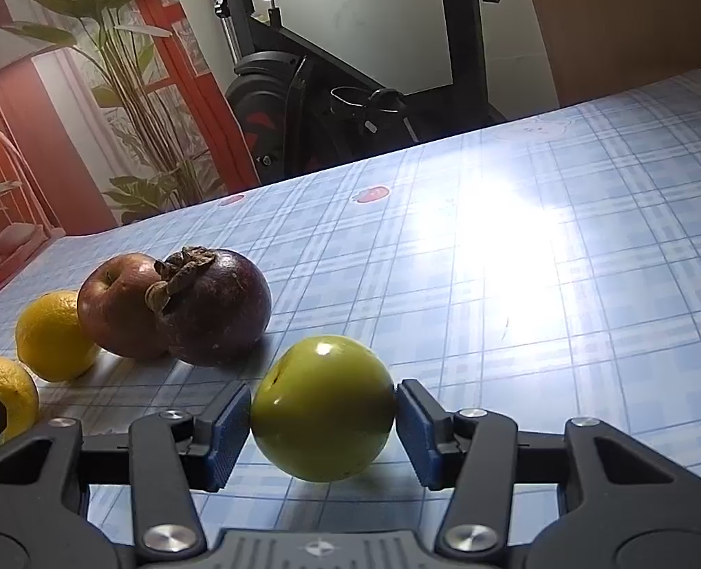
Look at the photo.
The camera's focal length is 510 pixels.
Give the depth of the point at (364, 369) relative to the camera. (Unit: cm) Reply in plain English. The camera sees the point at (364, 369) at a depth of 13.5 cm.
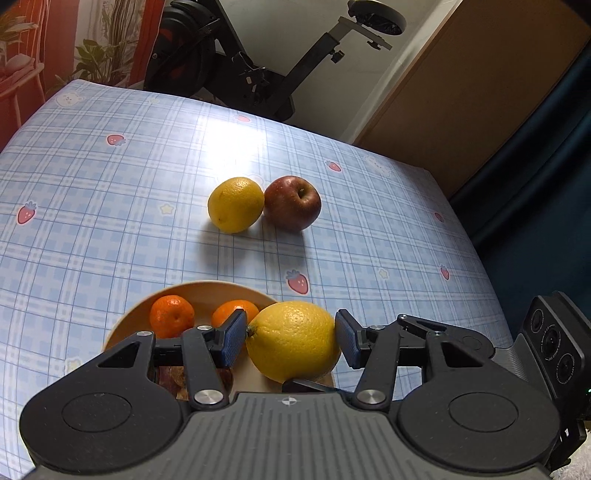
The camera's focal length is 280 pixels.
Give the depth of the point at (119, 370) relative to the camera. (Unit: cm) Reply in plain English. The camera sees the point at (119, 370) at a depth of 6.3 cm.
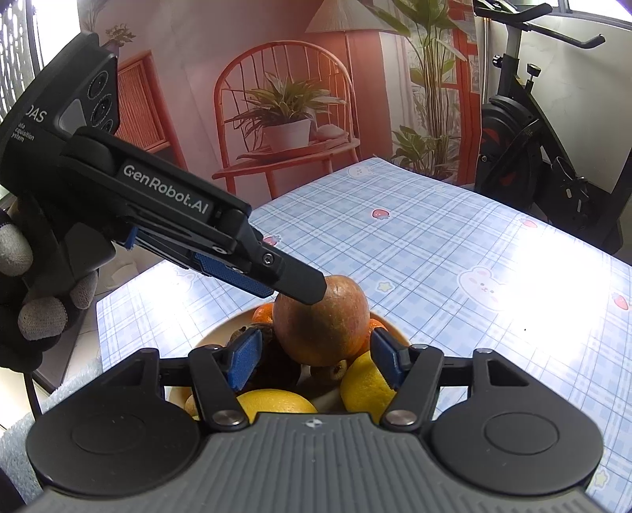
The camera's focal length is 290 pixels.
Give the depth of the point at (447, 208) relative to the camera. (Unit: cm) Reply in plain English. The camera sees the point at (447, 208) at a depth of 39.2 cm.
